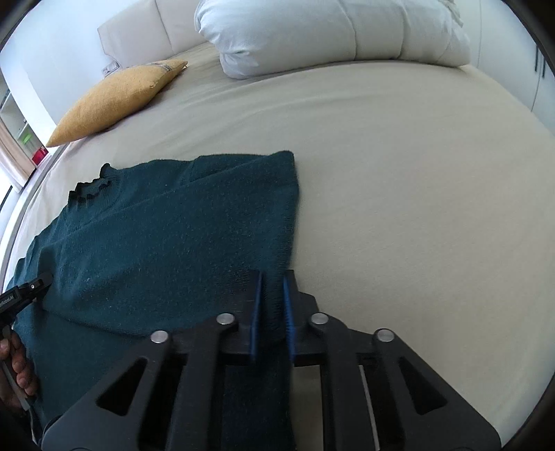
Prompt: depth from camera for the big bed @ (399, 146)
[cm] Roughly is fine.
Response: 17 cm.

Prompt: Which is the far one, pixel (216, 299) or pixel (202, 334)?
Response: Pixel (216, 299).

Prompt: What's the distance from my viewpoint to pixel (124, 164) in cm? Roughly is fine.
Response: 26 cm.

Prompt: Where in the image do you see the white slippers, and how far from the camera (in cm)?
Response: This photo doesn't show any white slippers.

